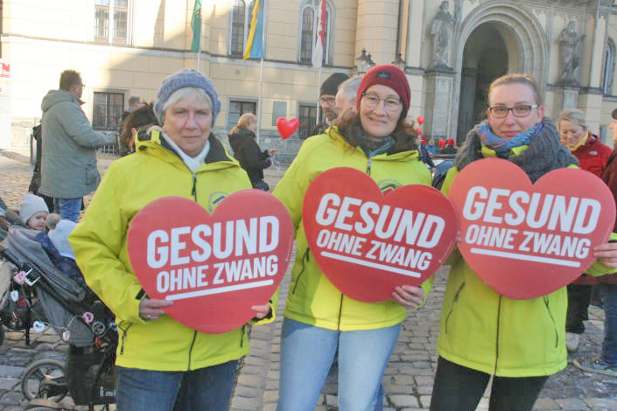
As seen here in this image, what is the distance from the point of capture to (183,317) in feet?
7.07

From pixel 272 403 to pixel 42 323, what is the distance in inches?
65.4

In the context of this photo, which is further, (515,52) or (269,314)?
(515,52)

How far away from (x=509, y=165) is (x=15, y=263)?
301 centimetres

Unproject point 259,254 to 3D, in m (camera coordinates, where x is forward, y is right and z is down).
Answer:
(2.28, -0.20, 0.21)

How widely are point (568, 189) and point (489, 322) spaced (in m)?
0.66

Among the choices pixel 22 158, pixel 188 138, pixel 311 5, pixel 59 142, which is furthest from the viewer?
pixel 311 5

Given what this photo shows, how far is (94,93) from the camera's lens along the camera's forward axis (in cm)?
2030

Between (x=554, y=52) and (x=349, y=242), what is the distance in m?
26.0

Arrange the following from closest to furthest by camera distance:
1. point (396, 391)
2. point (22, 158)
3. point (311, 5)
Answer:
point (396, 391), point (22, 158), point (311, 5)

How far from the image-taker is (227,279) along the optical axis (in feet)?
7.30

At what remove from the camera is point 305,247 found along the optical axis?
257 cm

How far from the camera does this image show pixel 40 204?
14.5 ft

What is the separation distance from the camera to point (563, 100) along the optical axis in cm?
2486

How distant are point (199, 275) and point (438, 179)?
1362 mm

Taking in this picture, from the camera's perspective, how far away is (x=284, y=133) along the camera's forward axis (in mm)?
11623

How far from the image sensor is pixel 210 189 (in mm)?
2296

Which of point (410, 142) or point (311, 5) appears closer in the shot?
point (410, 142)

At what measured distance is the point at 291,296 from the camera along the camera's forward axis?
259cm

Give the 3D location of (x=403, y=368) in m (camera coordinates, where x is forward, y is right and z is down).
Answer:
(4.48, 0.77, 1.33)

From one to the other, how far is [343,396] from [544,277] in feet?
3.37

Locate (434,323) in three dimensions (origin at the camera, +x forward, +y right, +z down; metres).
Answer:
(5.67, 1.30, 1.21)
